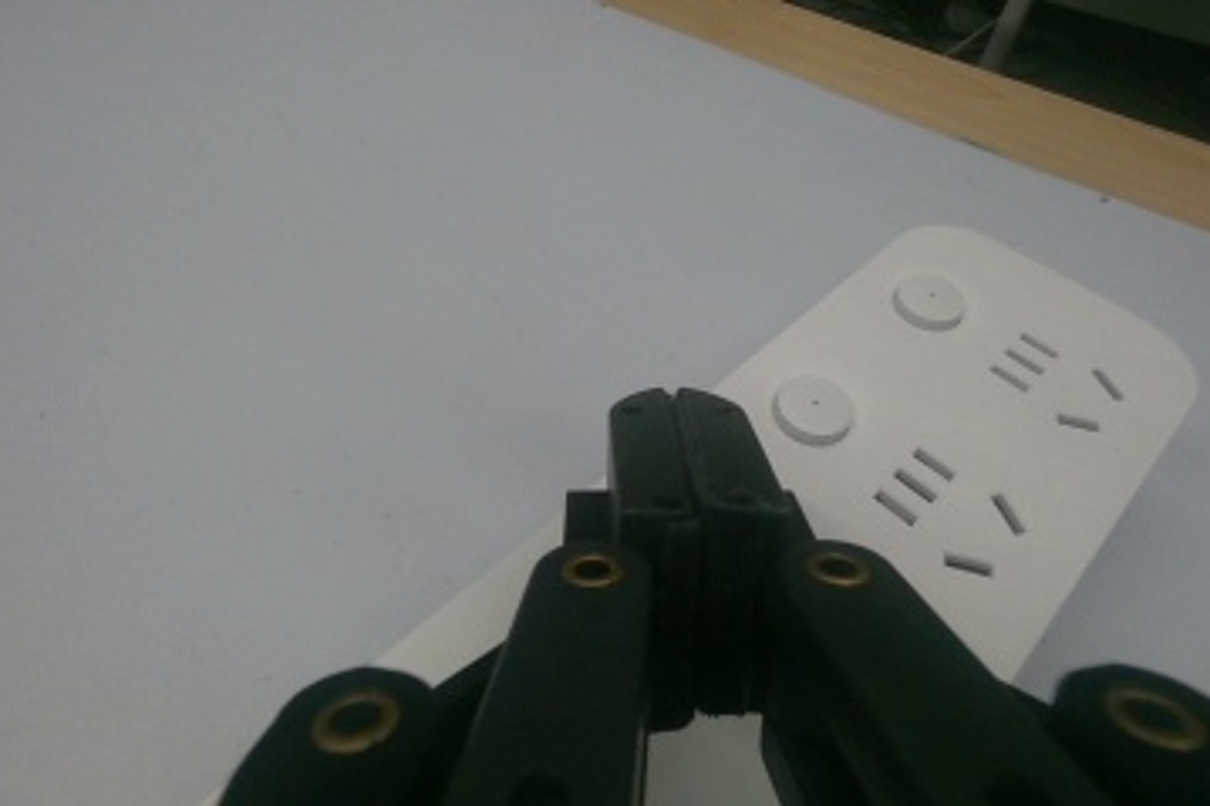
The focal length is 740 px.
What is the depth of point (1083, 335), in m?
0.152
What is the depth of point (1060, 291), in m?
0.160
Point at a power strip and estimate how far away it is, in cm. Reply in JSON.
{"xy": [1043, 456], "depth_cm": 13.3}
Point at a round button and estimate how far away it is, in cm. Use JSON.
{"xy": [813, 409], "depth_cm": 13.4}
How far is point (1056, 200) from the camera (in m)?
0.230
